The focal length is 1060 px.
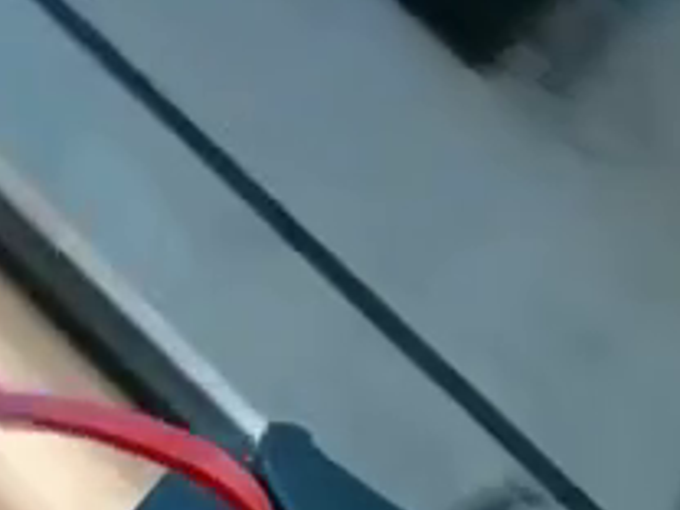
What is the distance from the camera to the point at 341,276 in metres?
1.974

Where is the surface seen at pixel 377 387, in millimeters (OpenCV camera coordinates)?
(57, 226, 1838)

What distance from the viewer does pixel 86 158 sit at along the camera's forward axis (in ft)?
5.808

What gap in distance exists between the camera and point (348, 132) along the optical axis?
7.523ft

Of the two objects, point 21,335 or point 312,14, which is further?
point 312,14

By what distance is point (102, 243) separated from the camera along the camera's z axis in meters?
1.661

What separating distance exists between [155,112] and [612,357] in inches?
42.92

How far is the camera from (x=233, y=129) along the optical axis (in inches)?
81.15

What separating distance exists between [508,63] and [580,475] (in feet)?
4.250

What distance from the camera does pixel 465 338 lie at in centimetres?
207.0

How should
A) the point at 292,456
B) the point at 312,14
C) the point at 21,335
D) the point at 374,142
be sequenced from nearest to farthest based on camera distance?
the point at 292,456
the point at 21,335
the point at 374,142
the point at 312,14

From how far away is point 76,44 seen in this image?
1.948 meters

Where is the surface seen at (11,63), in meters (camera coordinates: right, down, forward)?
(-0.577, -0.337, 1.809)

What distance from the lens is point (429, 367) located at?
195.8 centimetres

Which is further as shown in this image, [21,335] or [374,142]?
[374,142]

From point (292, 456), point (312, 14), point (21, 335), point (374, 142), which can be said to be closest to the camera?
point (292, 456)

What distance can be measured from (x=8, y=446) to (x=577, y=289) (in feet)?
7.094

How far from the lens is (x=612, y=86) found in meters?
3.238

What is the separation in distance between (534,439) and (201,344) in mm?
690

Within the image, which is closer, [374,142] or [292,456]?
[292,456]

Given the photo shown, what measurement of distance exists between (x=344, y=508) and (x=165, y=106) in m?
1.956

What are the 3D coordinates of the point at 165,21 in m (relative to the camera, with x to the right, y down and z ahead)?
(-0.362, -0.478, 2.162)

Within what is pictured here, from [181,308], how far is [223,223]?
9.45 inches
